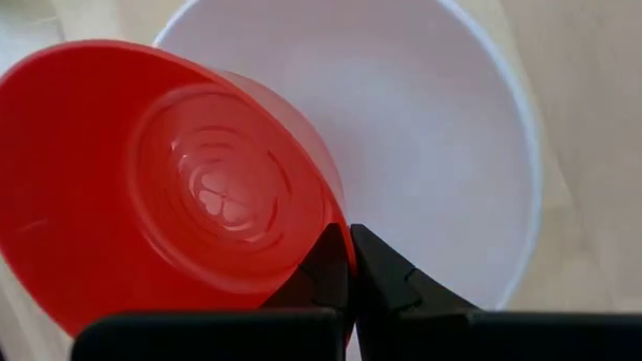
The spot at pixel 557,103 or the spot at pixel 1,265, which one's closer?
the spot at pixel 557,103
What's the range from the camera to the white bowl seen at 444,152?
6.2 inches
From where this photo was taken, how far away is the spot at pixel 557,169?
5.7 inches
